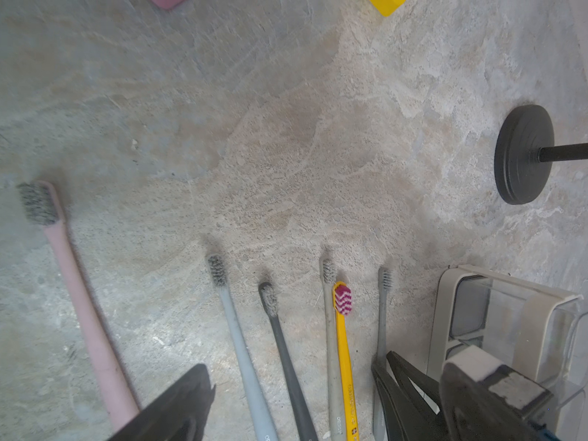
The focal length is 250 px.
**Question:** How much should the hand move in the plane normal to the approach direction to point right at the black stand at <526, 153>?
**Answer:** 23.8 cm right / 3.3 cm up

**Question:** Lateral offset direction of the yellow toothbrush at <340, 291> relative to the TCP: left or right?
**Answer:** right

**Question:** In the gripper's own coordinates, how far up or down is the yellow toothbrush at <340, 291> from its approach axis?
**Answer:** 4.2 cm down

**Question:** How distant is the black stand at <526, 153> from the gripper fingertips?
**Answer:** approximately 33.8 cm

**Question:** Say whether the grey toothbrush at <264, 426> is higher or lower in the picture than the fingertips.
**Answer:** lower

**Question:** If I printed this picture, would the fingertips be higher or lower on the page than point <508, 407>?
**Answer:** higher

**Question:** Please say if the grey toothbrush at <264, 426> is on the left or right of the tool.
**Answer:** left

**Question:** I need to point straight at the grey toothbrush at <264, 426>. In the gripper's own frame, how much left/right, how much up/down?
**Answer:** 4.9 cm left / 12.7 cm down

